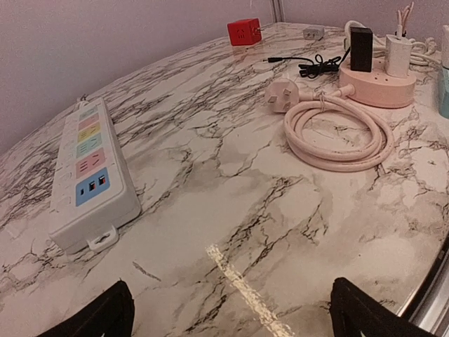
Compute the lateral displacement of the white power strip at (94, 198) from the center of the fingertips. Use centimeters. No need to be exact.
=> left 10 centimetres
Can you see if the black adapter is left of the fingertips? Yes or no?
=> no
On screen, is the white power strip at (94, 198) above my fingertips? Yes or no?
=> yes
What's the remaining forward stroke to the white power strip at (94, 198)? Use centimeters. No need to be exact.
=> approx. 8 centimetres
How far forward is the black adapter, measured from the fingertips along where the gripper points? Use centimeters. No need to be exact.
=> approx. 19 centimetres
